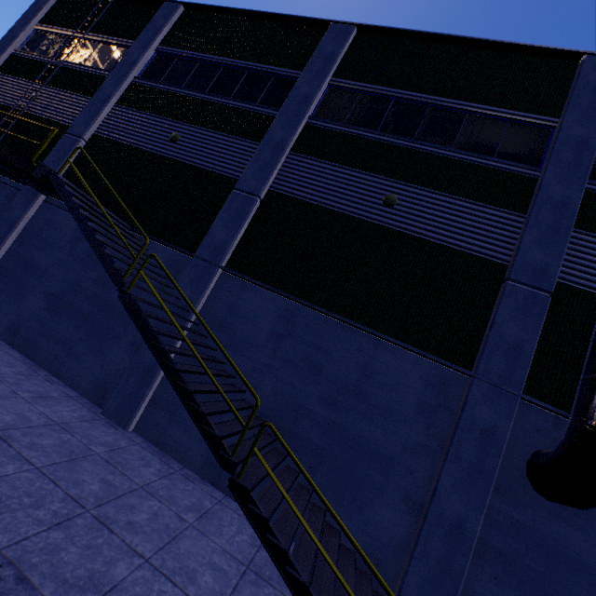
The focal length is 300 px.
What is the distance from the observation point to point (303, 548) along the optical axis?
15.6ft

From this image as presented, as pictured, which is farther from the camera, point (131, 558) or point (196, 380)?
point (196, 380)

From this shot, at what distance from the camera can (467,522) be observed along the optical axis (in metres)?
5.91

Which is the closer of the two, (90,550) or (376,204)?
(90,550)

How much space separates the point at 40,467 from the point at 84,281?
245 inches

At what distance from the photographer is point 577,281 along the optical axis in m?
7.05

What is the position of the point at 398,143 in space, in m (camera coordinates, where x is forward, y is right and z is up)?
(9.05, 3.04, 4.68)

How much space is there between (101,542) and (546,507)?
26.1ft

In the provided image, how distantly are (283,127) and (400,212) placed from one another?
4.86m

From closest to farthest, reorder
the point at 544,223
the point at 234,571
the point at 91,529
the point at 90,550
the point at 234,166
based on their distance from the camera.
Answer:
the point at 90,550 < the point at 91,529 < the point at 234,571 < the point at 544,223 < the point at 234,166

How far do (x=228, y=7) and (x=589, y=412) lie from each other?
56.7 feet

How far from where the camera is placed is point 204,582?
4.43 meters

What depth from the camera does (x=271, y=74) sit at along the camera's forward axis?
36.0 ft

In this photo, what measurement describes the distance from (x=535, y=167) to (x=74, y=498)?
41.0 feet

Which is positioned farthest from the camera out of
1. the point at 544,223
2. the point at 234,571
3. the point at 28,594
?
the point at 544,223

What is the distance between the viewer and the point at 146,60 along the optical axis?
1243 centimetres

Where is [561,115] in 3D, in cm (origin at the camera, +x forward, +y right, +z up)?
(833, 735, 509)

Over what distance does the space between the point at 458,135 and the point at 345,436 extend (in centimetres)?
906

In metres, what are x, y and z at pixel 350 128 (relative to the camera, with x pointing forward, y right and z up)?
(9.53, 1.68, 5.41)

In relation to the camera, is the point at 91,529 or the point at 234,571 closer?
the point at 91,529

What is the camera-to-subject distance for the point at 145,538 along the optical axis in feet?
15.4

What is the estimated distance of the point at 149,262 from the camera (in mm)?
8625

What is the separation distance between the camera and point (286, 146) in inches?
375
